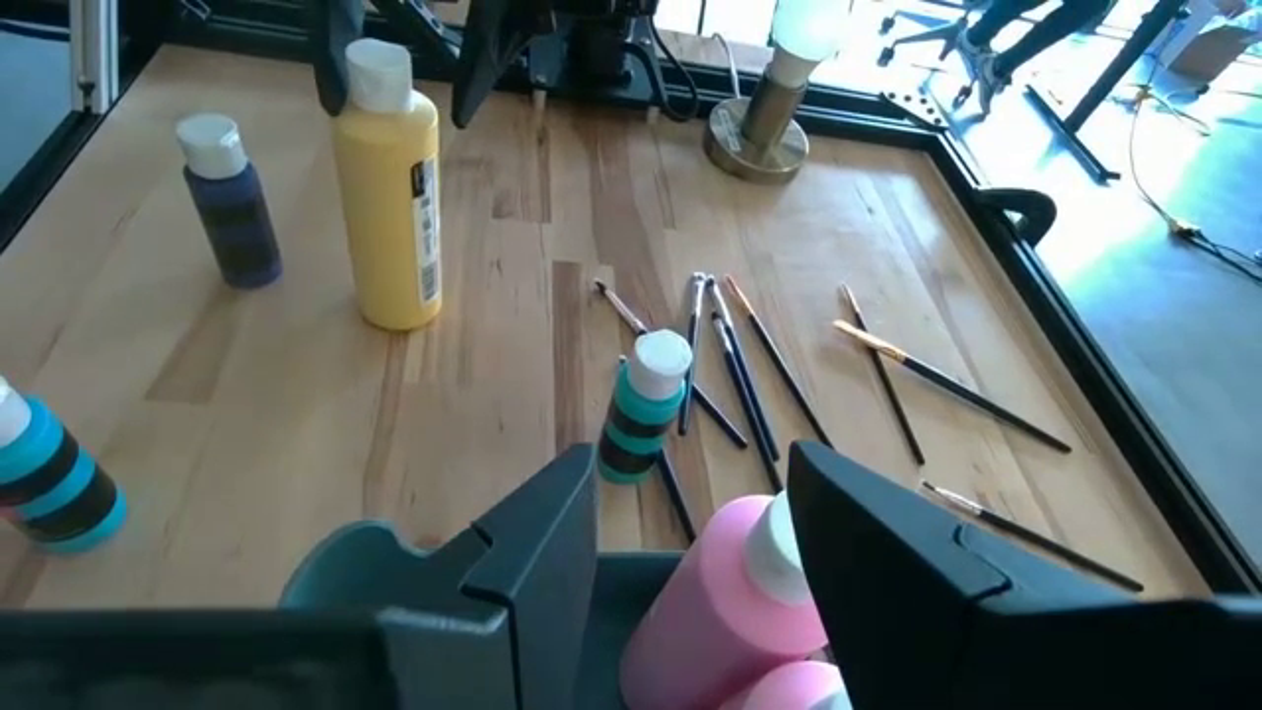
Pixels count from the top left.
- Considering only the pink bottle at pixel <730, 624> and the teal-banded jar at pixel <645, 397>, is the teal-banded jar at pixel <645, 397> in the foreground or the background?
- the background
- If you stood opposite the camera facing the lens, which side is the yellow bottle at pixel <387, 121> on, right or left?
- right
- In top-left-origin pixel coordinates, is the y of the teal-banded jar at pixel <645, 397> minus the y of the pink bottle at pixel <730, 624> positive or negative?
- negative
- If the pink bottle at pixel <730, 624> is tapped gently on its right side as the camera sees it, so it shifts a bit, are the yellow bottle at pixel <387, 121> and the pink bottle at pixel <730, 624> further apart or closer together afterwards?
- closer together
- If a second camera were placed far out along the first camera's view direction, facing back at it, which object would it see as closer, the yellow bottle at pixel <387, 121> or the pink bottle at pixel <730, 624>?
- the yellow bottle
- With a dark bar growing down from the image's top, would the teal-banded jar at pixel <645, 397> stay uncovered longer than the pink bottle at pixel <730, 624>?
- no
